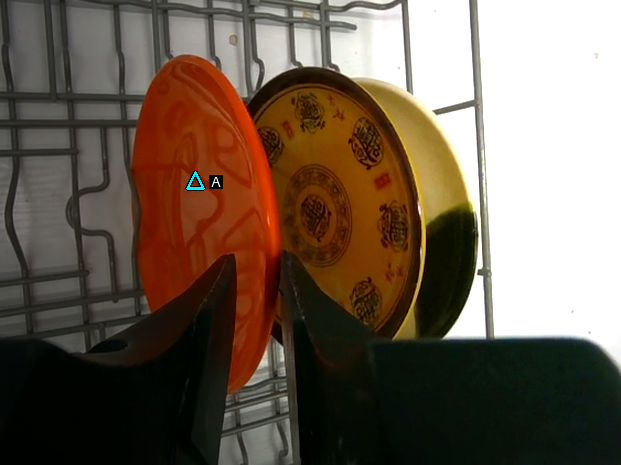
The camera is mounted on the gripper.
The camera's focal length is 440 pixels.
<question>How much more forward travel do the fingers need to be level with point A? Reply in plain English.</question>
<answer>The along-axis distance from the fingertips to point A works out to 46 mm.</answer>
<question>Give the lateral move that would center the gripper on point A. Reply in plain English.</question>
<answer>In the left-right direction, point A is displaced from the claw by 27 mm left.</answer>
